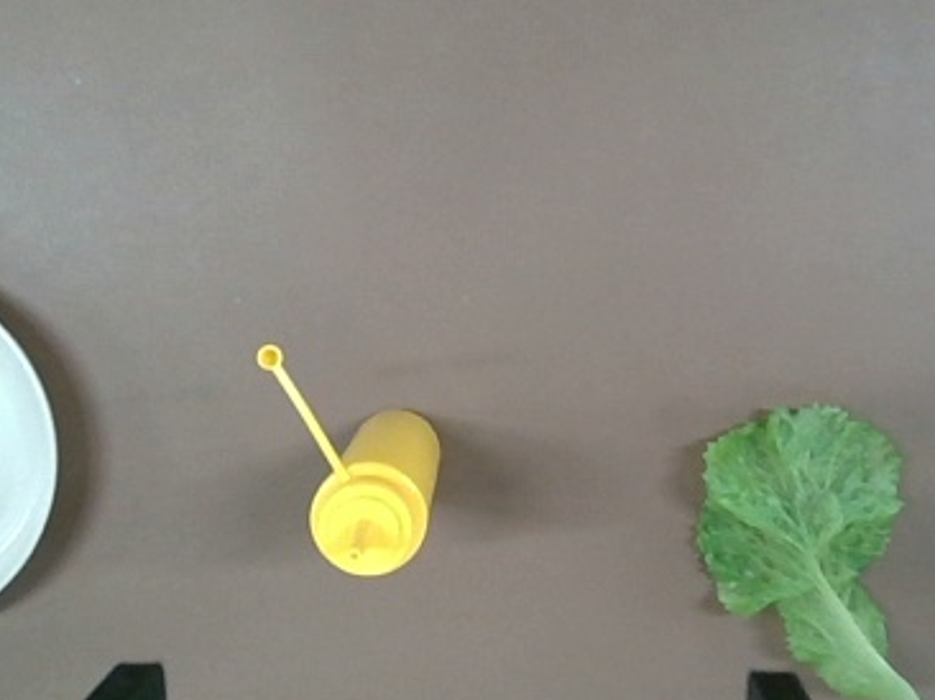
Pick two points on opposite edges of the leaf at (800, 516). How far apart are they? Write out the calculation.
True size ≈ 13.6 cm
Edges: (793, 413), (811, 663)
Size in the image = √((811 - 793)² + (663 - 413)²) = 251 px
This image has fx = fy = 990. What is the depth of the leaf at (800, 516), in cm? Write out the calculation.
Distance = focal length × true size / size in the image = 990 × 13.6 / 251 = 53.6 cm
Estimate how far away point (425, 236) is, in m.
0.533
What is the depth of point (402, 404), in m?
0.541
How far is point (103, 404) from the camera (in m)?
0.539
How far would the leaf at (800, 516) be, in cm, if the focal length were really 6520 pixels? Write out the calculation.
Distance = focal length × true size / size in the image = 6520 × 13.6 / 251 = 353.3 cm
